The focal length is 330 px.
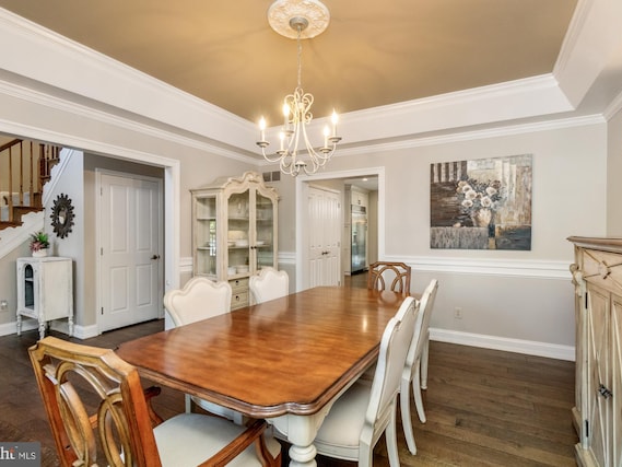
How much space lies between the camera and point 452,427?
6.87 ft

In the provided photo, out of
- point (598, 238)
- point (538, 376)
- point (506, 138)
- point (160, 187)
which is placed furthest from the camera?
point (160, 187)

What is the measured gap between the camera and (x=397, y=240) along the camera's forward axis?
3.92m

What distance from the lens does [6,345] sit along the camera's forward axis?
3.66 m

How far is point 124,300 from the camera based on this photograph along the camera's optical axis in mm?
4296

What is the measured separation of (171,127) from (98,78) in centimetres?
77

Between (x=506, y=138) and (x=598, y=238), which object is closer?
(x=598, y=238)

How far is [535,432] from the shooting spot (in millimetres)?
2028

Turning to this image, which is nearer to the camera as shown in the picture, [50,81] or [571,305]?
[50,81]

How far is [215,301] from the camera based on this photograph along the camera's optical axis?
225 centimetres

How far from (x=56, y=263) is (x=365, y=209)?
24.9ft

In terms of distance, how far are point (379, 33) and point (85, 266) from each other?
13.1ft

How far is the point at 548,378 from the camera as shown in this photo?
108 inches

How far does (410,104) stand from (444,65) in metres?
0.81

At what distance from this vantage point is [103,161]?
409cm

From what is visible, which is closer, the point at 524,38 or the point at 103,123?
the point at 524,38

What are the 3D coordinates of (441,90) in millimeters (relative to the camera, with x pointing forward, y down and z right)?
(3209, -1418, 1290)

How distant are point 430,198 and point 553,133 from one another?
129 cm

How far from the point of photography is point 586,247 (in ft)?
5.61

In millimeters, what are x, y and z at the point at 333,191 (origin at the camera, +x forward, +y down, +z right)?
(6171, -787, 439)

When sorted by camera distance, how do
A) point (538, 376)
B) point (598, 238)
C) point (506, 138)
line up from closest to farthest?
point (598, 238), point (538, 376), point (506, 138)

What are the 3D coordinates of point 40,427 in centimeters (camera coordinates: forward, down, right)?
(215, 127, -177)

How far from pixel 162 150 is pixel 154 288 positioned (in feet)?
7.15
